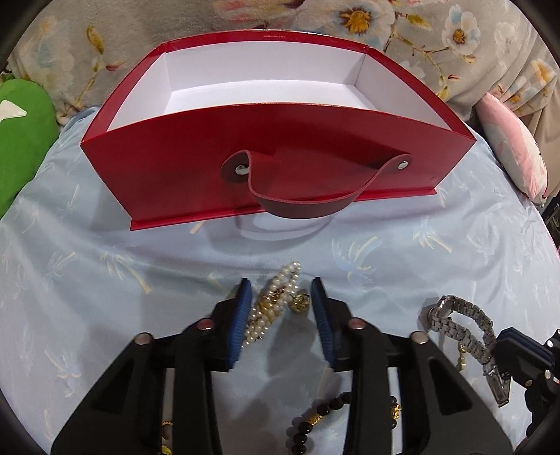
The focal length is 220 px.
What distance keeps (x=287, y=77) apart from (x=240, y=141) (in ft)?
0.86

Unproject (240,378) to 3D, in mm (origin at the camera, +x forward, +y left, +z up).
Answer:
(97, 22, -85)

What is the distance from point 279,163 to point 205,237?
0.07 metres

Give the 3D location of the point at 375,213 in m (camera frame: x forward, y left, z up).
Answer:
(0.179, -0.085, 0.012)

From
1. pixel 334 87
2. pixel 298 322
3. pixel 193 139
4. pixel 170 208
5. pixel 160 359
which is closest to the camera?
pixel 160 359

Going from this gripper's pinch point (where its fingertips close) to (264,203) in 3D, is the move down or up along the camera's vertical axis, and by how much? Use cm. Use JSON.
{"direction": "up", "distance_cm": 4.7}

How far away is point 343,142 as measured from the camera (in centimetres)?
12.4

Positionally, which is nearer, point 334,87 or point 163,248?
point 163,248

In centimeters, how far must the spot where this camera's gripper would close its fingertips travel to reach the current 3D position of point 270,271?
1.2

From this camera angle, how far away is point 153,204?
0.14 m

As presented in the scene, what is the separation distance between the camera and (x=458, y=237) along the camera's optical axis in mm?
175

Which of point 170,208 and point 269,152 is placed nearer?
point 269,152

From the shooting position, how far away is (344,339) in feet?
0.23

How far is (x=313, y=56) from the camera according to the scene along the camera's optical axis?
254 millimetres

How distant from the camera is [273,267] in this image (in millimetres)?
140

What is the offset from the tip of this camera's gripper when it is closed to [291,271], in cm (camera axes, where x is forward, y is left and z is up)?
(0.4, -0.7, 0.7)

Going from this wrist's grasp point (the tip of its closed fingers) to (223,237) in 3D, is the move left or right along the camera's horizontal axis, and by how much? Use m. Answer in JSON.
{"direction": "left", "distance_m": 0.040}

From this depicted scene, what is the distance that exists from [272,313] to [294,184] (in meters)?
0.09

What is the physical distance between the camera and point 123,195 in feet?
0.39

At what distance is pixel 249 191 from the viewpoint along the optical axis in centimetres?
14.9

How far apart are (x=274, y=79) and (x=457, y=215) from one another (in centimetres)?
32.7

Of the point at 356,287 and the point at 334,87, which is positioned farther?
the point at 334,87

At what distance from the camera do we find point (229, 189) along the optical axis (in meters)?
0.14

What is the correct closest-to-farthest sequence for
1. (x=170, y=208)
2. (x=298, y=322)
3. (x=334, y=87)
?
(x=298, y=322)
(x=170, y=208)
(x=334, y=87)

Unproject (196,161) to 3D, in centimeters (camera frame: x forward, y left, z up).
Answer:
(11.4, 4.8, 3.8)

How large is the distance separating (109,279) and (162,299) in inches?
2.00

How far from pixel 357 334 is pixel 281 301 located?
2.31 inches
